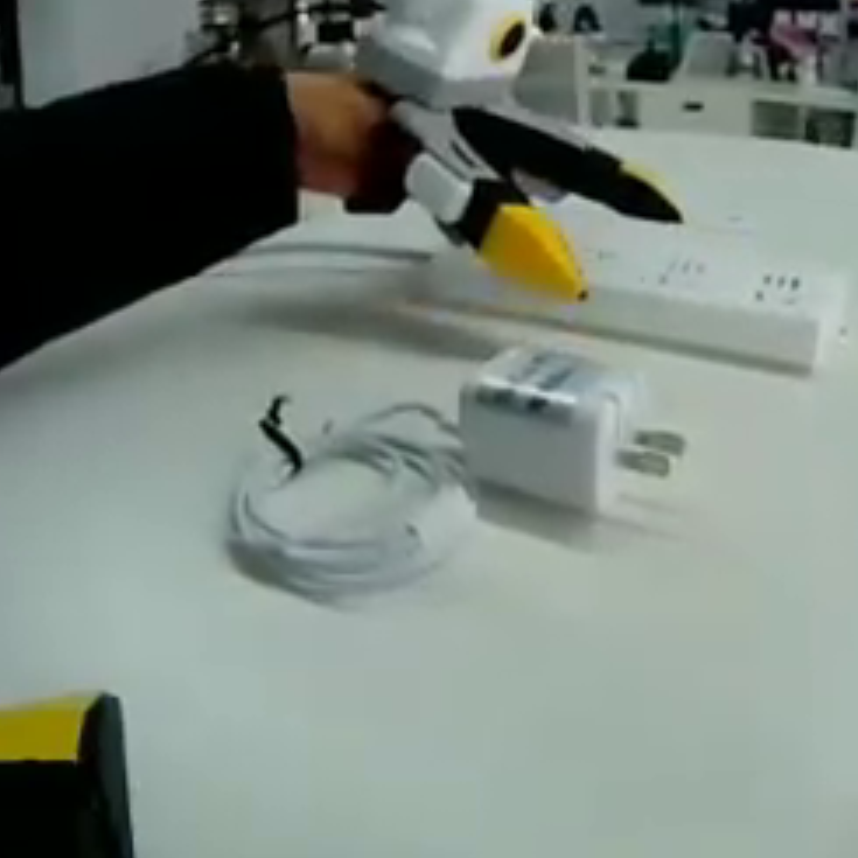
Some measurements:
How wide is the white charger at (551, 425) where the fingers would close on it (cm)? Answer in a sentence. -> The real-world width of the white charger at (551, 425) is close to 4.4 cm.
Give me a length estimate for the white charger at (551, 425). (in cm) Answer in a sentence. -> The longest side of the white charger at (551, 425) is approximately 6.6 cm.
Work out how far the power strip at (677, 285) is from the camera's viewpoint. (in cm) Answer in a sentence. -> The camera sees the power strip at (677, 285) at a depth of 33.0 cm.
I want to know how far the white charger at (551, 425) is from the camera. (in cm) Answer in a sentence. -> Relative to the camera, the white charger at (551, 425) sits at a depth of 21.0 cm.
Please compute the straight-line distance between the white charger at (551, 425) and the power strip at (677, 285). (in cm) Answer in a sentence. -> The Euclidean distance from the white charger at (551, 425) to the power strip at (677, 285) measures 14.6 cm.
